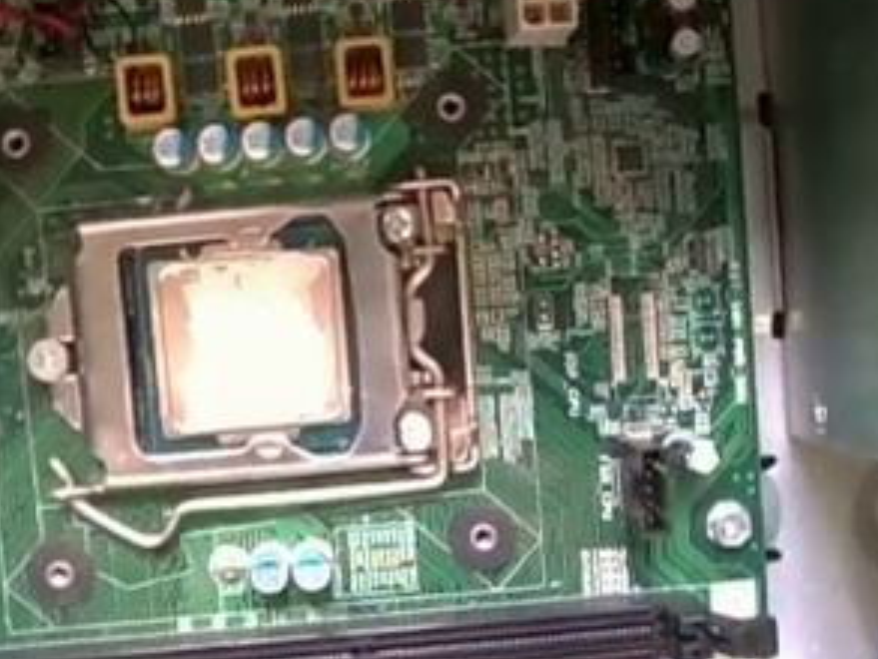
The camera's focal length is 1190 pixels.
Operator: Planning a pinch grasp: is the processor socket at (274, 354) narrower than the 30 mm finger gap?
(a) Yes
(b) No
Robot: (b)
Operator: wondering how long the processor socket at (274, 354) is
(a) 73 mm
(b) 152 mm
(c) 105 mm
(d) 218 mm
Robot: (a)
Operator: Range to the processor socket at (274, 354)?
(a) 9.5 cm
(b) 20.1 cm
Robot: (b)
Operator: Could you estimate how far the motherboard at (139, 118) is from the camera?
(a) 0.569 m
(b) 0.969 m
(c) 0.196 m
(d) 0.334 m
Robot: (c)
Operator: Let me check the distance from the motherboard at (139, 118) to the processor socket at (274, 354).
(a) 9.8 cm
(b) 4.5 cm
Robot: (b)
